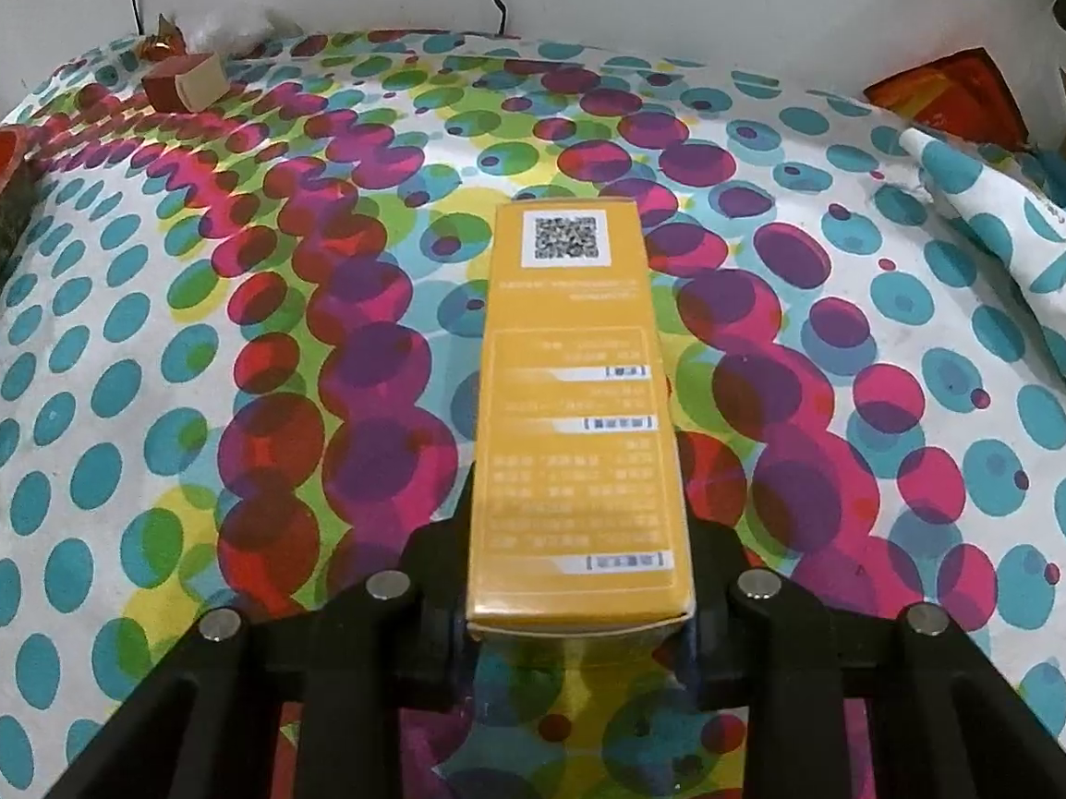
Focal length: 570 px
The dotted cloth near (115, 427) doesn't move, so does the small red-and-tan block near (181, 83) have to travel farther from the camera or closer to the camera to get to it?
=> closer
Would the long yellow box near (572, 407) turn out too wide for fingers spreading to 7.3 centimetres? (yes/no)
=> no
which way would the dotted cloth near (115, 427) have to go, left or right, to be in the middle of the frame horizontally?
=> right
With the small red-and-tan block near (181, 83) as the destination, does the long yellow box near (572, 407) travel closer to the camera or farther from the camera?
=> farther
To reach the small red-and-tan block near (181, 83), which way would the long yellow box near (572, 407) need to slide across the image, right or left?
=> left
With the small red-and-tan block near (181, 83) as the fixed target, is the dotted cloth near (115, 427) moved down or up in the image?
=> up
